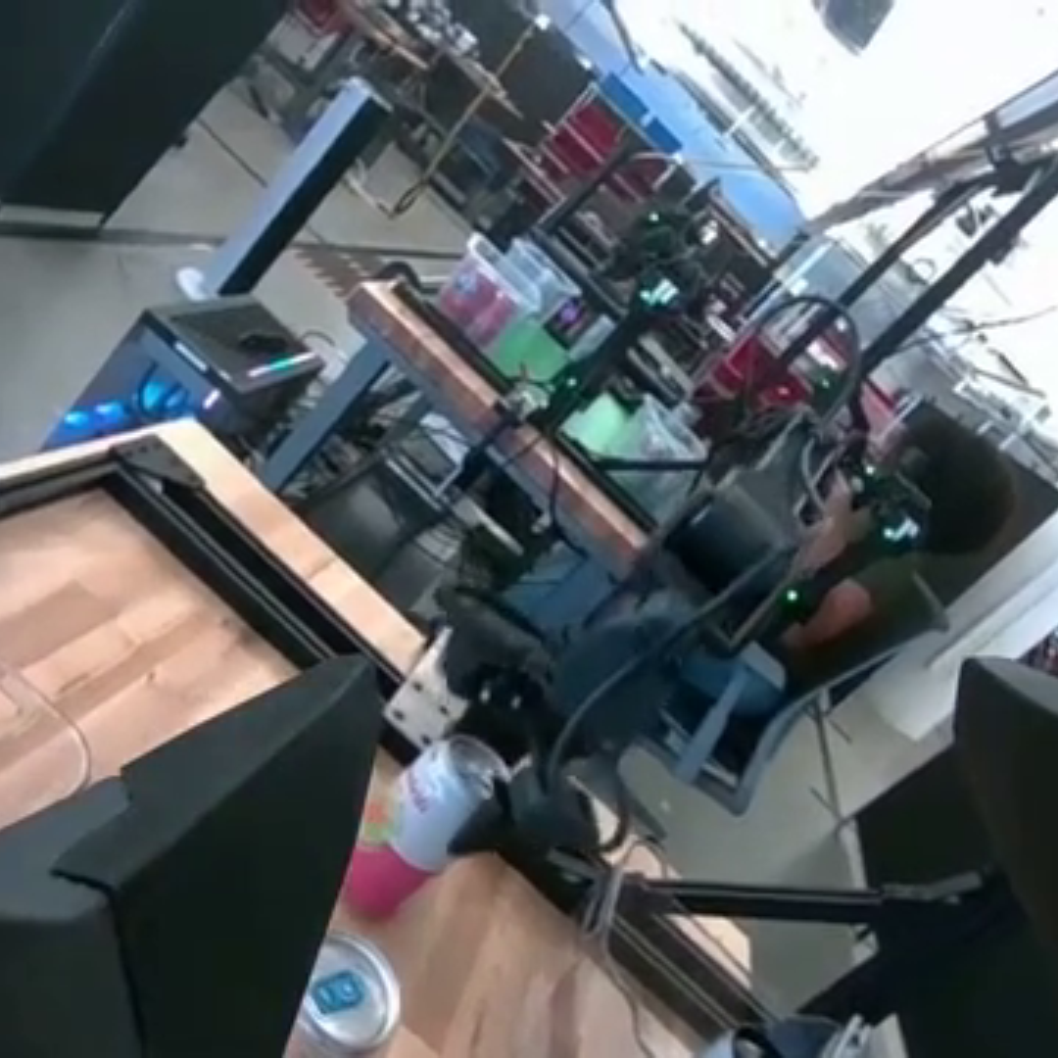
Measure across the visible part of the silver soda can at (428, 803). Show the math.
Physical span ≈ 13.7 cm
Edges: (357, 913), (471, 737)
Apparent span = √((471 − 357)² + (913 − 737)²) = 210 px
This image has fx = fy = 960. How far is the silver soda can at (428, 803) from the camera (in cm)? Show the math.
Distance from the camera = focal length × physical span ÷ apparent span = 960 × 13.7 ÷ 210 = 62.6 cm
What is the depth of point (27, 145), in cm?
261.6
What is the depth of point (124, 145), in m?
2.86
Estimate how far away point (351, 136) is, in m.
3.06
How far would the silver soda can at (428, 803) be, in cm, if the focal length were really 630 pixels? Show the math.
Distance from the camera = focal length × physical span ÷ apparent span = 630 × 13.7 ÷ 210 = 41.1 cm
